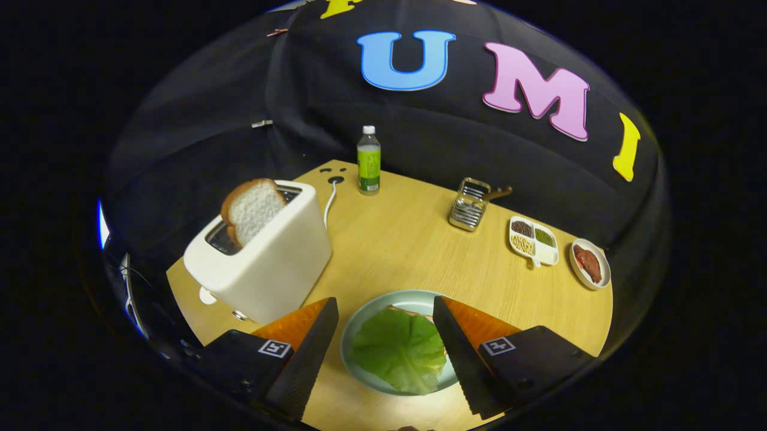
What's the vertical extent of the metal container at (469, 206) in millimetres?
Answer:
105
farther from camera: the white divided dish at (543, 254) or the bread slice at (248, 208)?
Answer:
white divided dish
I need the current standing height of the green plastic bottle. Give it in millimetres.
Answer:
209
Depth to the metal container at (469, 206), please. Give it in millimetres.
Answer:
422
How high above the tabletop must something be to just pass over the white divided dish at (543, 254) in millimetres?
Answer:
25
